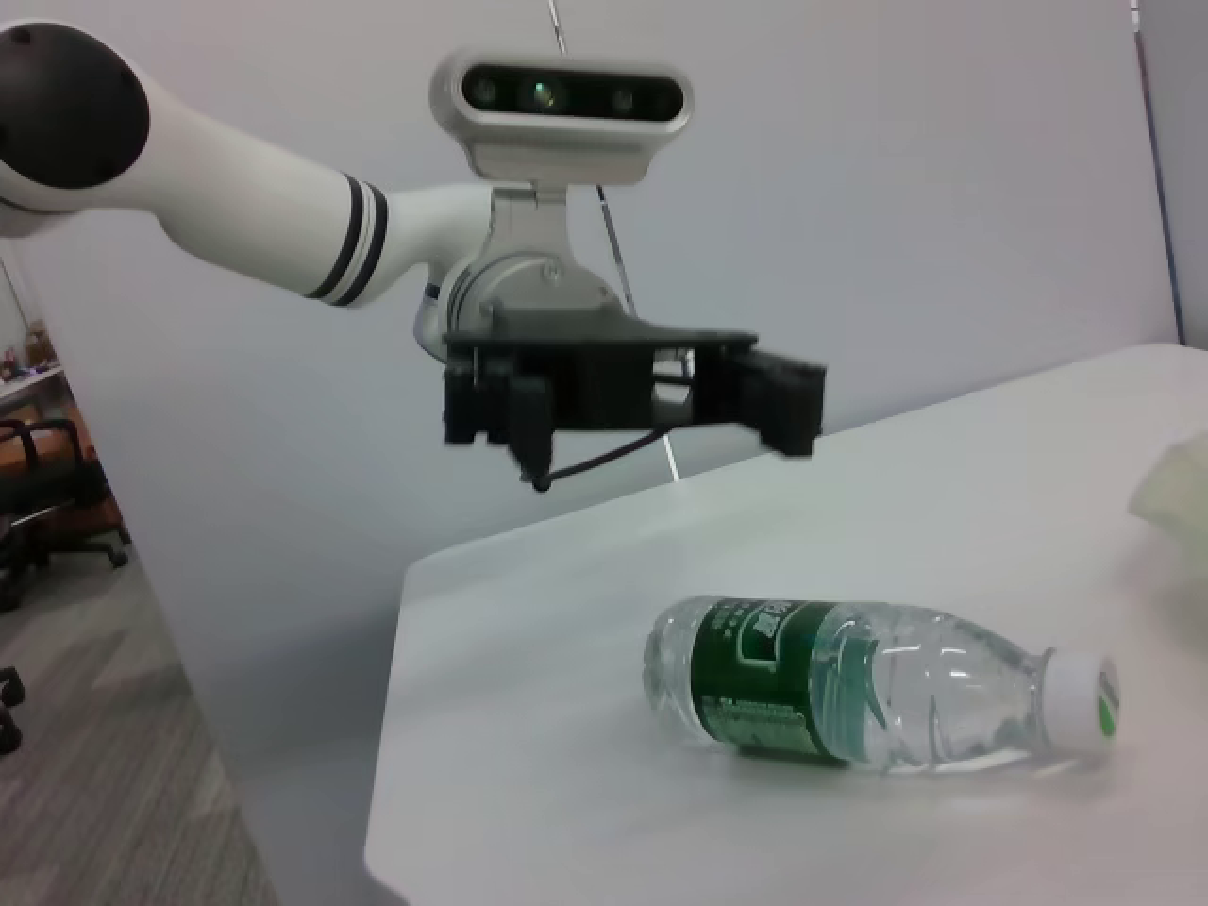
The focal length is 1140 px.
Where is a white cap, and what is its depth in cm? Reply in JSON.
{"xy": [1080, 687], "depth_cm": 37.8}
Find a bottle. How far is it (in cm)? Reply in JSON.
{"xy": [882, 687], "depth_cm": 40.8}
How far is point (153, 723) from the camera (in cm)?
270.0
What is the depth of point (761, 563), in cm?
65.8
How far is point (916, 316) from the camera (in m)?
0.863
